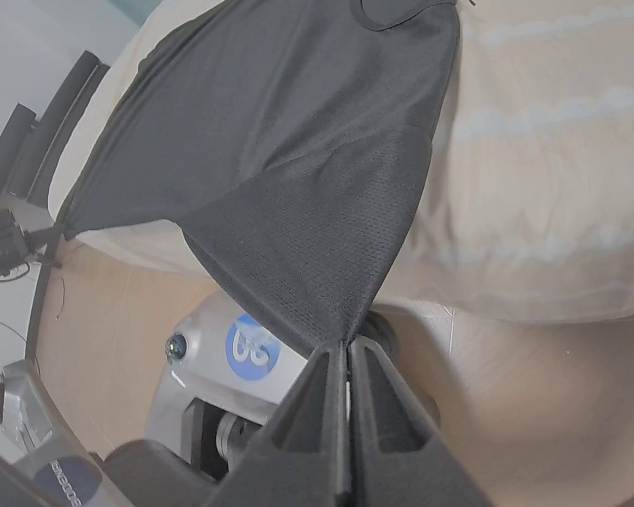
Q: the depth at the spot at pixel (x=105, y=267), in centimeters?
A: I'd estimate 126.6 cm.
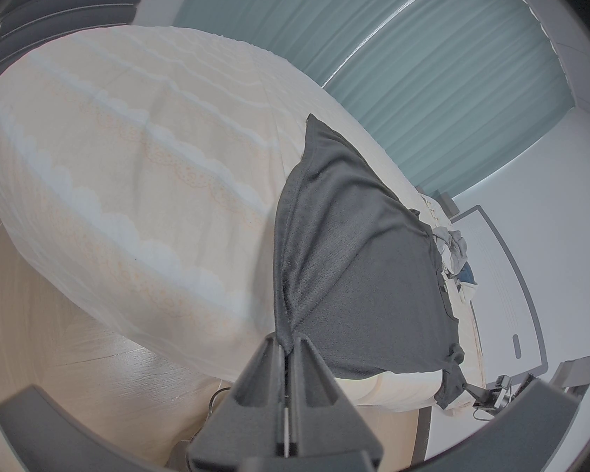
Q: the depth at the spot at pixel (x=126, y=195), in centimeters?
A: I'd estimate 8.1 cm.
